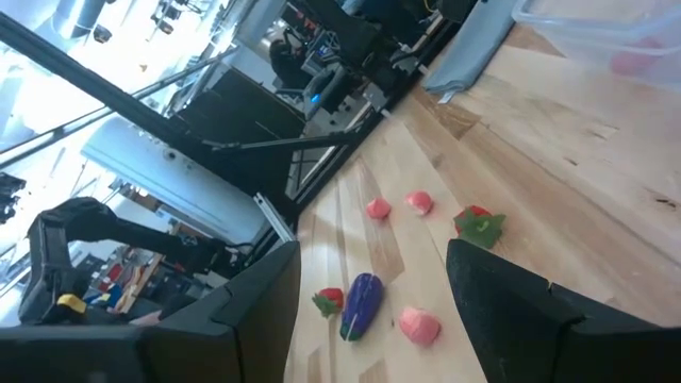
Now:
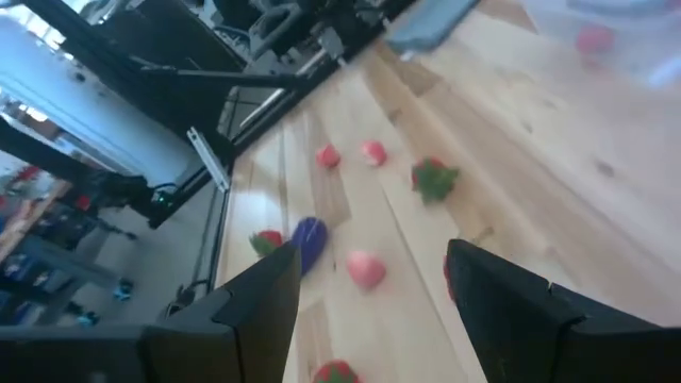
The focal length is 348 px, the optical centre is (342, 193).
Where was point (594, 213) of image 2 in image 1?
[658, 254]
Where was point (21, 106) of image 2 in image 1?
[131, 186]
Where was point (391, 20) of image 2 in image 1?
[427, 66]
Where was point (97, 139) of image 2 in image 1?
[187, 207]
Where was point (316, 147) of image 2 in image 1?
[368, 200]
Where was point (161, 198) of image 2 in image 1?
[238, 259]
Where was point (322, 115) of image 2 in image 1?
[372, 166]
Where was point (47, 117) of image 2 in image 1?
[148, 192]
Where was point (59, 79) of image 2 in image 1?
[155, 160]
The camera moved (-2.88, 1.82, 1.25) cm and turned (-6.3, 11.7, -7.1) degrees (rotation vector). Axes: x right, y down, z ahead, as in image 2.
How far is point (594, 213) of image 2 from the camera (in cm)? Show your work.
Match in image 1: (658, 254)
Lens distortion: small
Corrected for the turn = (658, 254) rotated by (6.3, -11.7, 7.1) degrees = (538, 238)
Parallax in x = 538 − 594 = -56 px
Pixels from centre = 538 − 342 = 196 px
Depth = (focal length × move right − pixels from centre × move ahead) ÷ parallax = (348 × (-2.88) − 196 × 1.25) ÷ (-56) = (-1002.24 − 245) ÷ (-56) = -1247.24 ÷ (-56) = 22.3 cm
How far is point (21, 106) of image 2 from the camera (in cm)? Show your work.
Match in image 1: (131, 186)
Lens distortion: small
Corrected for the turn = (131, 186) rotated by (6.3, -11.7, 7.1) degrees = (20, 107)
Parallax in x = 20 − 21 = -1 px, too small to triangulate
Estimated depth ≈ 318.0 cm
